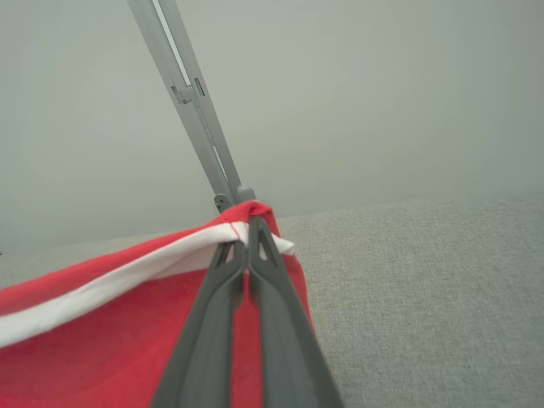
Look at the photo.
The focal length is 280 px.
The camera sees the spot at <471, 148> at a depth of 0.520 m.
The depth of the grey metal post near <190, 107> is 0.477 m.
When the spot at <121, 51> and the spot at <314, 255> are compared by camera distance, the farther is the spot at <121, 51>.
